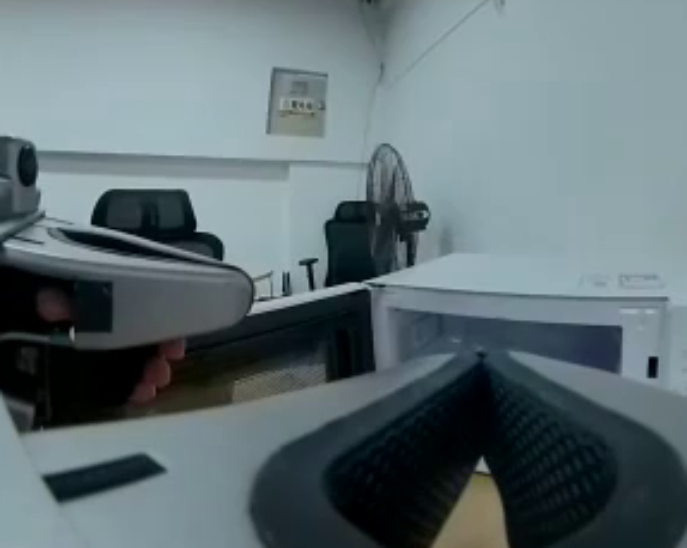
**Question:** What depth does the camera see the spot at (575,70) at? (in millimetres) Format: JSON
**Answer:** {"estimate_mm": 874}

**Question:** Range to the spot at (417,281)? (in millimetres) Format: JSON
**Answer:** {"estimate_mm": 450}

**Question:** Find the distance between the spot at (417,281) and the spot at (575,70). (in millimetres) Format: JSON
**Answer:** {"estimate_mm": 1009}

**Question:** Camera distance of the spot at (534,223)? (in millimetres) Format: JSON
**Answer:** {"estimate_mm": 1200}

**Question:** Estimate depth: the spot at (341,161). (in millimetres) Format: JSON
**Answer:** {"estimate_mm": 2893}

